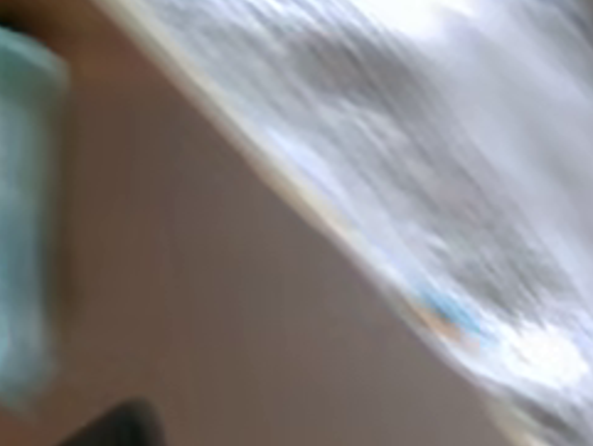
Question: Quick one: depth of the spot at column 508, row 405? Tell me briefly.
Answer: Around 25.6cm.

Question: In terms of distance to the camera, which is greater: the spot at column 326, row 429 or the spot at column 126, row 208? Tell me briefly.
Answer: The spot at column 326, row 429, by depth.

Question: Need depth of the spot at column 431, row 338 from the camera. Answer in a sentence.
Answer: That's 24.6cm.

